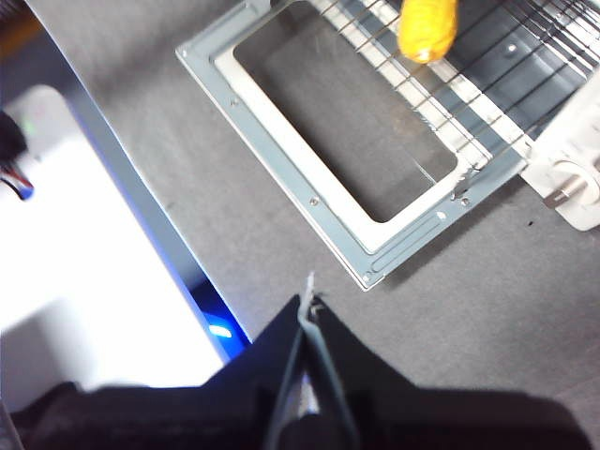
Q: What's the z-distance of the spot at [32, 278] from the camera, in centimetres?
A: The spot at [32, 278] sits about 42.0cm away.
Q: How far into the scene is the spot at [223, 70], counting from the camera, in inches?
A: 15.6in.
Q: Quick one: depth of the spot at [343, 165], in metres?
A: Approximately 0.404m.
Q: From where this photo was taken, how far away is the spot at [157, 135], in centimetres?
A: I'd estimate 44.1cm.
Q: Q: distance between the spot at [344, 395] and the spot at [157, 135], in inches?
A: The distance is about 16.5in.
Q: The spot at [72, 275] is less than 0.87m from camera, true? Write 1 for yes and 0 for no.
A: 1
